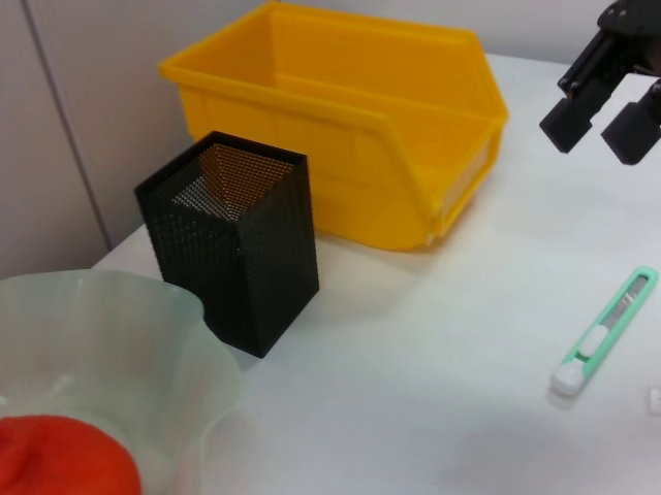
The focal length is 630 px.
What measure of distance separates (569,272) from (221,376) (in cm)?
25.0

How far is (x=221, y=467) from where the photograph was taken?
0.334 metres

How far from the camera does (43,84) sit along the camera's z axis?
0.433 metres

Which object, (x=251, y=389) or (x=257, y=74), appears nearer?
(x=251, y=389)

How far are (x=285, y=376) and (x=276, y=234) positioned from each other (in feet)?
0.288

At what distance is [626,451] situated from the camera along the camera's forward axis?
0.327m

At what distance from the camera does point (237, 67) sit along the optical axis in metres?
0.507

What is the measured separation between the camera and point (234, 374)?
0.314 metres

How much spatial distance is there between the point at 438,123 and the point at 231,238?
241 mm

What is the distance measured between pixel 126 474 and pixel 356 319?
6.69 inches

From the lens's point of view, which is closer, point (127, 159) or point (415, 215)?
point (415, 215)

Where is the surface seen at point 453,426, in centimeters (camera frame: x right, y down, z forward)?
(7.1, 9.6, 34.4)

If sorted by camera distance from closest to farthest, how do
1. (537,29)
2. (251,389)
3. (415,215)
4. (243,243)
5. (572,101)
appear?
(572,101) < (243,243) < (251,389) < (415,215) < (537,29)

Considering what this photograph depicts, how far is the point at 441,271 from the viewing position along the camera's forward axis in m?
0.438

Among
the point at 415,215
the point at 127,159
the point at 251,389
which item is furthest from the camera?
the point at 127,159

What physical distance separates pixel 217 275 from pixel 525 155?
315mm

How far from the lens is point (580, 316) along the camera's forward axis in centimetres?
39.9

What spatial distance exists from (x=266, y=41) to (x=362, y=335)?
0.276 metres

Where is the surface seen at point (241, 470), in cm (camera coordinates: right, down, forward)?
(-4.3, 11.6, 33.2)

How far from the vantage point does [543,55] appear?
71.5 centimetres

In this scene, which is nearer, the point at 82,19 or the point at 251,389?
the point at 251,389

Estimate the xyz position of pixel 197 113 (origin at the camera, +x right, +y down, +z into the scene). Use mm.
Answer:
(-92, -100, 462)

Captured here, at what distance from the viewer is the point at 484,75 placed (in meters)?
0.464
